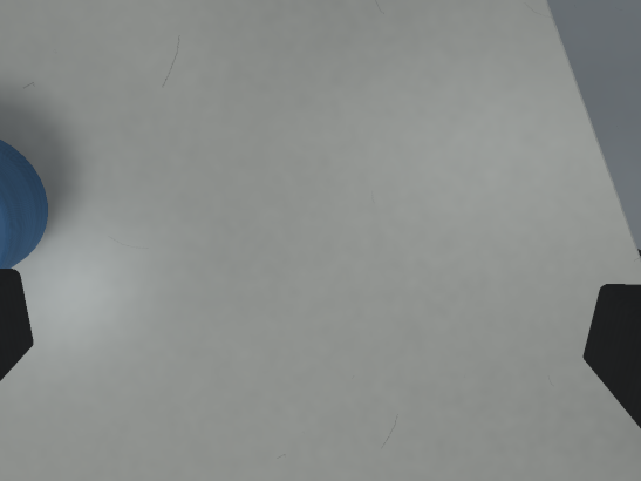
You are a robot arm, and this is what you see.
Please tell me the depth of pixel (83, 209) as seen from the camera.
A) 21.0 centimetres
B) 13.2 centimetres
A
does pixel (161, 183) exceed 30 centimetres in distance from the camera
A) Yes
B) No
B
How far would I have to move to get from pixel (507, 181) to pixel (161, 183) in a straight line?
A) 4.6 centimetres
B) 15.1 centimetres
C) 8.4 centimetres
B
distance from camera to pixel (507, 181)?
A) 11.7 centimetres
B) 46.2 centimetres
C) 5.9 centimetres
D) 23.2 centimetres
D
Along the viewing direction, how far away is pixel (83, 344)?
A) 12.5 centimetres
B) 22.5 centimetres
B
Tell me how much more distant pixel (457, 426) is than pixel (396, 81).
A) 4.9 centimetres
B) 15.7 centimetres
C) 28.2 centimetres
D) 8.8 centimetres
A
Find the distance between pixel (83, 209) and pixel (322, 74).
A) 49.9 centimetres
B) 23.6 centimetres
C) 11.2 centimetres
C
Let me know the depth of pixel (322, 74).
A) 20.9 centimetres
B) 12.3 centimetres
A
